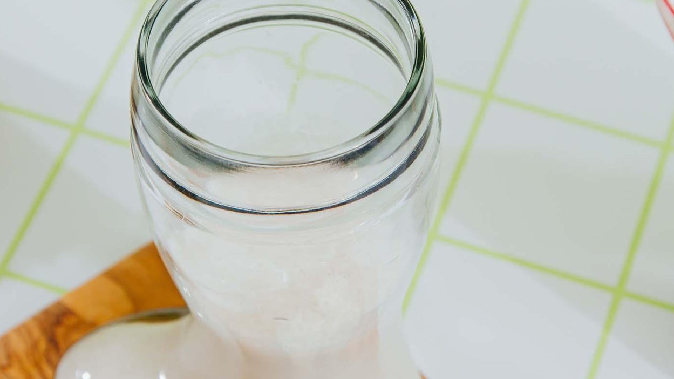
What is the distance between point (28, 257) and the glass cup rim located at (295, 158), measured point to point? Roughly is fine. Write numbers in words. Two hundred twenty millimetres
Let me know the depth of the glass cup rim located at (295, 158). Roughly is fine. Write numbers in words. Five hundred five millimetres
Next, the distance between point (49, 325) and point (159, 284). Roughly is fine. Write numbers in words. Forty-two millimetres
Tell me how far into the scene point (36, 112) sits, measured from the camera. Roughly is fine. Write numbers in words. Seven hundred forty-one millimetres
